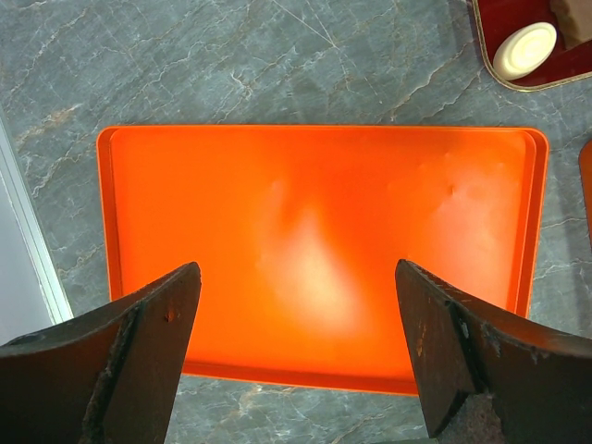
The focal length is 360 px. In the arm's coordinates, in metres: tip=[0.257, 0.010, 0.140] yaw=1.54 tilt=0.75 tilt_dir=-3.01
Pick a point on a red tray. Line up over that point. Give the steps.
Red tray: pixel (297, 219)
Spot straight below the gripper: (325, 224)
Gap right in the image ≈ -0.021 m
Gap up in the image ≈ 0.003 m
Image right, in the arm's axes = (cos(yaw), sin(yaw)) = (cos(1.54), sin(1.54)) = (0.031, 1.000)
Image up, in the arm's axes = (-sin(yaw), cos(yaw)) = (-1.000, 0.031)
Move = gap right × image right + gap up × image up = -0.021 × (0.031, 1.000) + 0.003 × (-1.000, 0.031) = (-0.004, -0.021) m
Target = tip + move = (0.257, 0.010) + (-0.004, -0.021) = (0.253, -0.011) m
Distance to move = √((-0.004)² + (-0.021)²) = 0.021 m
Lined up before the move (within 0.02 m)? 0.021 ≥ 0.02, so no
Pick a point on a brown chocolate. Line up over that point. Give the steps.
Brown chocolate: pixel (572, 25)
Spot straight below the gripper: (325, 224)
Gap right in the image ≈ 0.151 m
Gap up in the image ≈ 0.127 m
Image right, in the arm's axes = (cos(yaw), sin(yaw)) = (cos(1.54), sin(1.54)) = (0.031, 1.000)
Image up, in the arm's axes = (-sin(yaw), cos(yaw)) = (-1.000, 0.031)
Move = gap right × image right + gap up × image up = 0.151 × (0.031, 1.000) + 0.127 × (-1.000, 0.031) = (-0.122, 0.155) m
Target = tip + move = (0.257, 0.010) + (-0.122, 0.155) = (0.135, 0.165) m
Distance to move = √((-0.122)² + 0.155²) = 0.197 m
Lined up before the move (within 0.02 m)? 0.197 ≥ 0.02, so no
